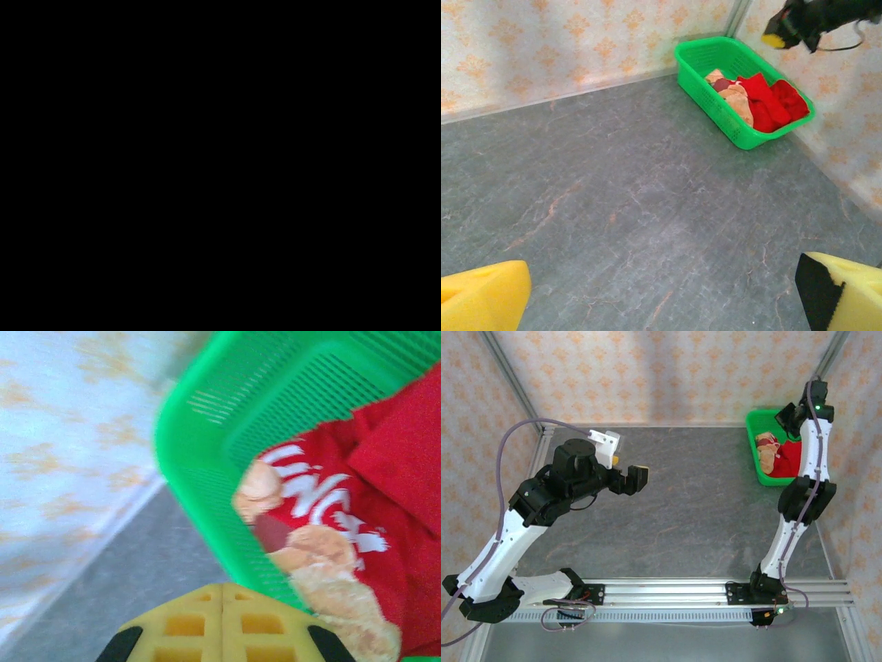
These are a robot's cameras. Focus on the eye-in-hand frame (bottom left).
1. Tell me the sideways offset of the t-shirt located at <386, 468> relative to the end effector. [millimetres] No need to be exact.
Something like 131 millimeters to the right.
2. how far away is the t-shirt located at <386, 468> from the camera in this shot
[millimetres] No need to be exact.
216 millimeters.
